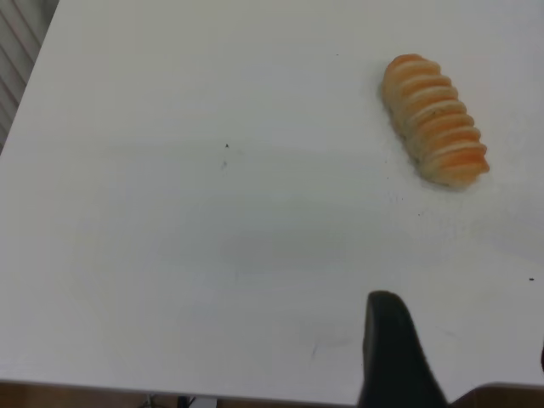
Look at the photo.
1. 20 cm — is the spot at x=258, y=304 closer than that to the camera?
No.
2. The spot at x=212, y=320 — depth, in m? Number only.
0.428
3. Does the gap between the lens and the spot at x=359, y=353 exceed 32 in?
No.
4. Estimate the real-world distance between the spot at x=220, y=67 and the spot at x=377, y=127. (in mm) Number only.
177
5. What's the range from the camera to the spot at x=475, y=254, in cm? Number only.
46.0
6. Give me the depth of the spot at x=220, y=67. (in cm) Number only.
55.2
